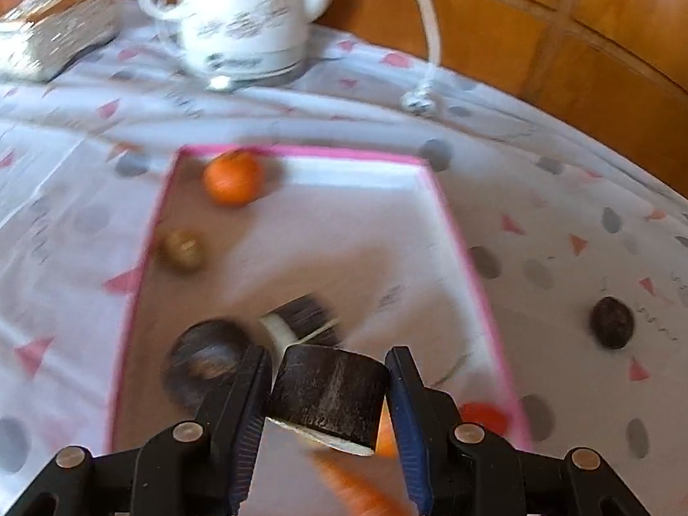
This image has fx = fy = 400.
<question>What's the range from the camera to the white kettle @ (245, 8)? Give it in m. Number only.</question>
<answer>0.332</answer>
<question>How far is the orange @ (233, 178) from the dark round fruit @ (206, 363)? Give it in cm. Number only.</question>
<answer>13.0</answer>
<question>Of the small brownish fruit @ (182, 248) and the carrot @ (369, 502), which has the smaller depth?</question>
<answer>carrot</answer>
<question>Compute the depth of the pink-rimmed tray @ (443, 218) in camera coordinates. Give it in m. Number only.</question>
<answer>0.261</answer>
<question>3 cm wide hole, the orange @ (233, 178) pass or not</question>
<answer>no</answer>
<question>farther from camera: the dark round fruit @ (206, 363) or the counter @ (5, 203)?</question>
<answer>counter</answer>
